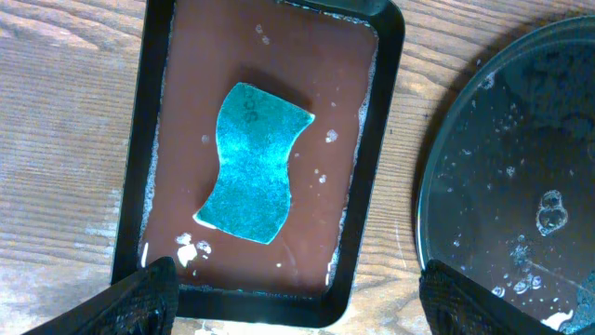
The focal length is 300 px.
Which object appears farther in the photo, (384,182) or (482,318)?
(384,182)

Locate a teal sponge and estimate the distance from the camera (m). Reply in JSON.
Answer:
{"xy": [253, 163], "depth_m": 0.239}

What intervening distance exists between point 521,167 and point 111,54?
390mm

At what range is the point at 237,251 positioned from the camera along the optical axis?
27.0 cm

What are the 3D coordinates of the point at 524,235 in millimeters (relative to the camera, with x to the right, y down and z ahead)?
(234, 71, 311)

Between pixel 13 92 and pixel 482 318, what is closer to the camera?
pixel 482 318

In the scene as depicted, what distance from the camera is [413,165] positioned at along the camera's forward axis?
0.290 meters

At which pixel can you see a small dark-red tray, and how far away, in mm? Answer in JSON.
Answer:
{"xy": [177, 111], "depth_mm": 248}

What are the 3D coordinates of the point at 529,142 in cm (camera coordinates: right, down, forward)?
(23.0, -2.5, 29.9)

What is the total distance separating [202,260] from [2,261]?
159 mm

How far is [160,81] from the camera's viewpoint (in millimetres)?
241

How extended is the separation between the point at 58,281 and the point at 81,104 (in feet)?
0.495

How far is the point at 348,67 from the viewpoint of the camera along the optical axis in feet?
0.868

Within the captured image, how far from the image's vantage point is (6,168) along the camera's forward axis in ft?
0.782

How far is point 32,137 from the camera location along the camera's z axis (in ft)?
0.782

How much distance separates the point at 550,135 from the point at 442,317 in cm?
31.4

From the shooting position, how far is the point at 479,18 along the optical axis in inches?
11.12

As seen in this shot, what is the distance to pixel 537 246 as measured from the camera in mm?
315

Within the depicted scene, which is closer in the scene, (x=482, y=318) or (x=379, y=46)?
(x=482, y=318)
